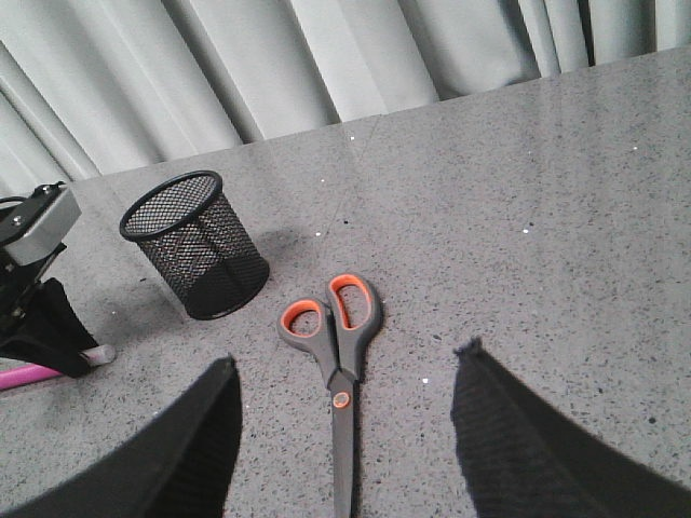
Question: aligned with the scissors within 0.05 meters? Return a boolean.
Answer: False

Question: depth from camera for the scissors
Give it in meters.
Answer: 0.362

